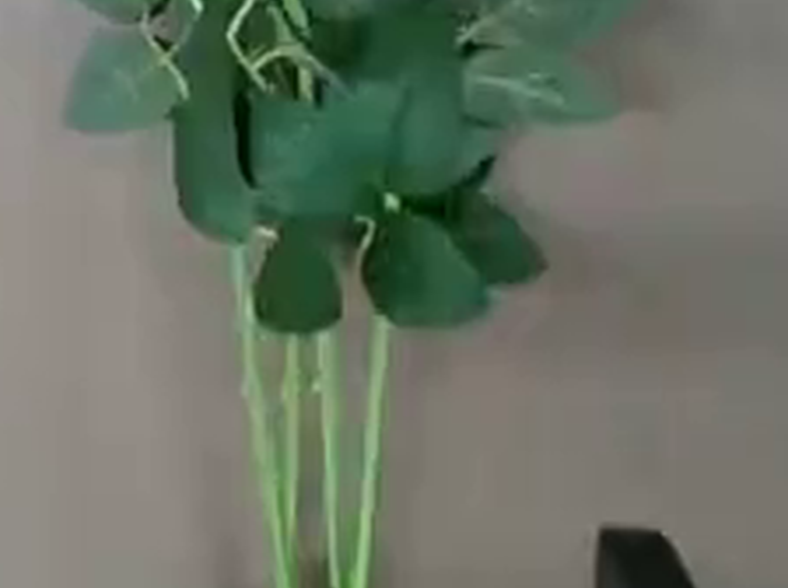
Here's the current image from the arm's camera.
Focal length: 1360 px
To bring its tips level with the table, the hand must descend 27 cm.
